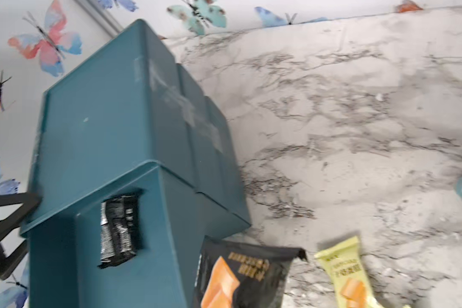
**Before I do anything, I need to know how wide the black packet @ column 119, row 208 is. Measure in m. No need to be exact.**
Looks like 0.04 meters.

